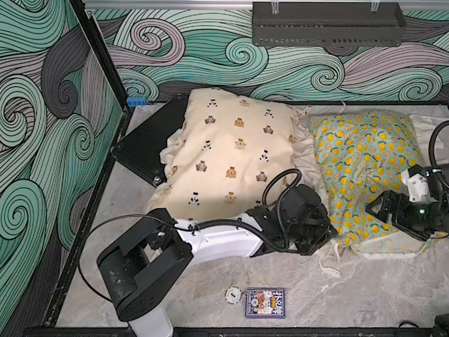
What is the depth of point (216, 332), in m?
0.780
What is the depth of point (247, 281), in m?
0.848
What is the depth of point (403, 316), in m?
0.800
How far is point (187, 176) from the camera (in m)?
0.889
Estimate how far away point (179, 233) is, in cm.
48.9
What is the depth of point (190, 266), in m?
0.497
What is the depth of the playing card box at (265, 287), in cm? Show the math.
Edge pixels: (245, 287), (285, 287)
Physical span ≈ 9.2 cm
Span in the image = 285 - 245 = 40 px
Focal length ≈ 350 px
Depth = focal length × physical span / span in the image = 350 × 9.2 / 40 = 80.5 cm
